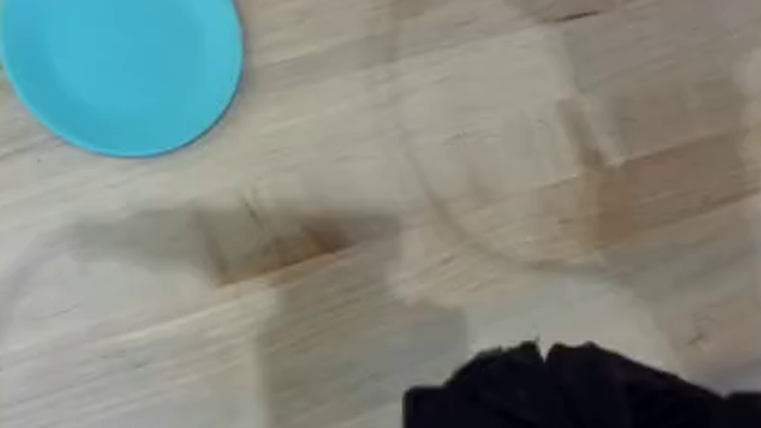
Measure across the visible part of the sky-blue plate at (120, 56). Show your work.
True size ≈ 11.5 cm
Edge pixels: (0, 63), (242, 63)
Apparent size = 242 − 0 = 242 px
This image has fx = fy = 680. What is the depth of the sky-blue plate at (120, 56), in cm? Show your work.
Depth = focal length × true size / apparent size = 680 × 11.5 / 242 = 32.3 cm
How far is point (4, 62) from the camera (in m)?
0.327
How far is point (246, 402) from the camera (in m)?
0.365
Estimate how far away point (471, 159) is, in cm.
39.0
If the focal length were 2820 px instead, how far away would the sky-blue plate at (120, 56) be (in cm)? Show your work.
Depth = focal length × true size / apparent size = 2820 × 11.5 / 242 = 134.0 cm
